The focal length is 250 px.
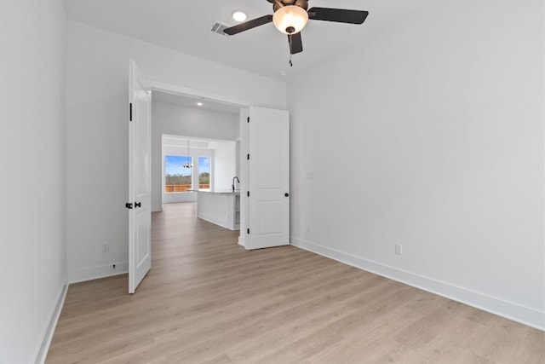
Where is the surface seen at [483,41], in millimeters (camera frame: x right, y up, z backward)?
(2005, 1337, -2398)

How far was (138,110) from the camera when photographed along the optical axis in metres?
2.84

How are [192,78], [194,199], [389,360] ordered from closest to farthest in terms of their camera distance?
[389,360], [192,78], [194,199]

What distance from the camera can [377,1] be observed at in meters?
2.68

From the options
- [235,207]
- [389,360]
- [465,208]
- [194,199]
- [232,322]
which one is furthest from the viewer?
[194,199]

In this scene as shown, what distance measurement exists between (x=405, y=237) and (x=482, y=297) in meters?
0.86

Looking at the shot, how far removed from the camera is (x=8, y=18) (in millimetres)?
1239

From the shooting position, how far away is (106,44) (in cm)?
322

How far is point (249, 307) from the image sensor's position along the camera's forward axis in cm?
240

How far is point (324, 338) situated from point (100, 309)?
2.02m

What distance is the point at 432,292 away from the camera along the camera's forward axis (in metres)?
2.72

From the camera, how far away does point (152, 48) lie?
3549 mm

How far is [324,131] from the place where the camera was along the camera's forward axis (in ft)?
13.5

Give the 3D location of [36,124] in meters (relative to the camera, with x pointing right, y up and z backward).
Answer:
(-1.59, 0.38, -1.70)

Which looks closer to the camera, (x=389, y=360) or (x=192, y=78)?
(x=389, y=360)

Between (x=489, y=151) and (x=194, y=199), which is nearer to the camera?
(x=489, y=151)

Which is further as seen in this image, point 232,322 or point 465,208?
point 465,208

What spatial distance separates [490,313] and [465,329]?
50 centimetres

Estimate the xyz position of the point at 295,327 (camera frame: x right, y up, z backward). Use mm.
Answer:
(192, -1191, -2062)

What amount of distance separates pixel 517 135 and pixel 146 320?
11.8 feet

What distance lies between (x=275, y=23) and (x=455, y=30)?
194 cm

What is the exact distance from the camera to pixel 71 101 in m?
3.00

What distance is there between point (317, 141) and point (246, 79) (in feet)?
5.46
